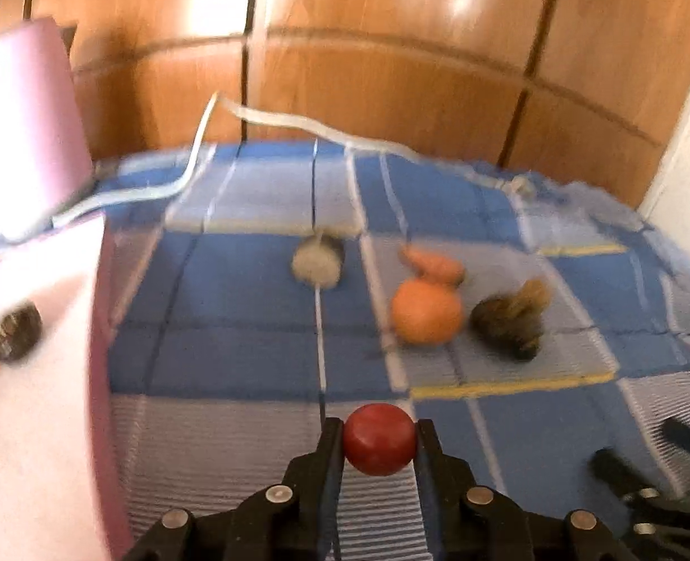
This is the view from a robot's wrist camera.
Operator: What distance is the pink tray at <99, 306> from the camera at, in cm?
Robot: 16.6 cm
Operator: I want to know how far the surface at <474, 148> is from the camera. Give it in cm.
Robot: 47.5 cm
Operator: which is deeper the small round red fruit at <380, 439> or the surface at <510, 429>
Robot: The surface at <510, 429>
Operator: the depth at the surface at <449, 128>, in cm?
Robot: 45.3 cm
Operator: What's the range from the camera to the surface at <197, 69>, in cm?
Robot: 36.6 cm
